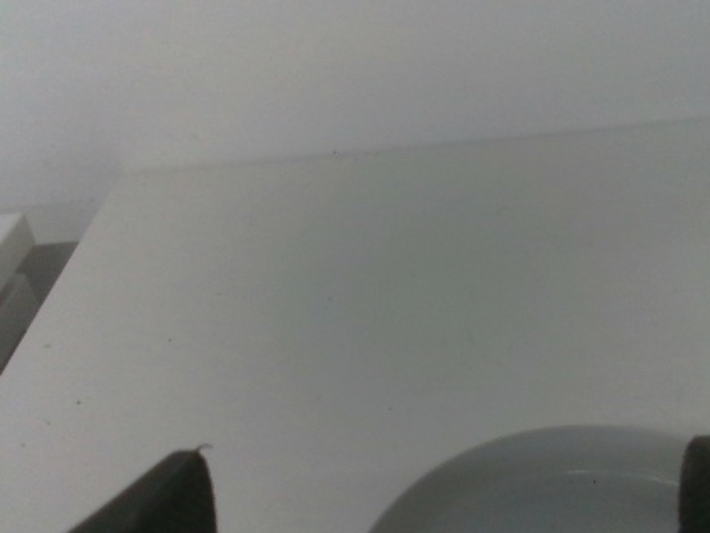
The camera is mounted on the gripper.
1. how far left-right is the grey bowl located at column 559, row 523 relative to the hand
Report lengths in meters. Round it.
0.05 meters to the right
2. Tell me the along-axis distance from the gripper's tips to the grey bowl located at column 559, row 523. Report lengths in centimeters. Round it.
14 centimeters
